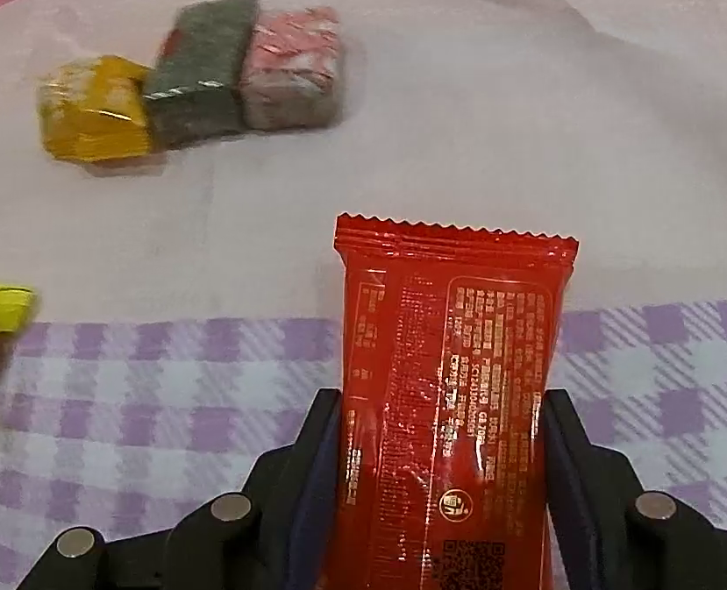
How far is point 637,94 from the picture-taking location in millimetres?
173

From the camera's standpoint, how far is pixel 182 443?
14.5 centimetres

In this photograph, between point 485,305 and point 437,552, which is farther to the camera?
point 485,305

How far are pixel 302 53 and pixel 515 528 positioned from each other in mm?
162

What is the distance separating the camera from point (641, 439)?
12.4 centimetres

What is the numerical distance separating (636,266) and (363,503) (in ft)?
0.337

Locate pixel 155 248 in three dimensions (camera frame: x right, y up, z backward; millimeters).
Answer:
(-71, 15, -175)

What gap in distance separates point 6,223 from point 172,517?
5.74 inches

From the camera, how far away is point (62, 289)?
0.572 ft

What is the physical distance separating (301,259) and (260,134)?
2.23 inches

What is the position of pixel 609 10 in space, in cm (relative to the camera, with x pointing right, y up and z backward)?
(10.5, 12.5, -19.6)

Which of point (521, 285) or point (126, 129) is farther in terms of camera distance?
point (126, 129)

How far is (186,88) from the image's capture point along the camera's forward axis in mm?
174

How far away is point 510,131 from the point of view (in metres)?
0.174

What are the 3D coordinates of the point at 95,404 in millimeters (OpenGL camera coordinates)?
(-85, -35, -154)

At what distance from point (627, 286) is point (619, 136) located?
5.9 centimetres

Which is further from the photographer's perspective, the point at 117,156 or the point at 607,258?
the point at 117,156

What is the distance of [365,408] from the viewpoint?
0.118m

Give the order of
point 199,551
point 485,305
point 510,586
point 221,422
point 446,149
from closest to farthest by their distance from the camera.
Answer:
point 199,551, point 510,586, point 485,305, point 221,422, point 446,149

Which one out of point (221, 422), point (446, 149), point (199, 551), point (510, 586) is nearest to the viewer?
point (199, 551)

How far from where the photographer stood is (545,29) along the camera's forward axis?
0.195m

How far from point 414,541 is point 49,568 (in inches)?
2.80

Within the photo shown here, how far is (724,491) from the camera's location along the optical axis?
11.3cm
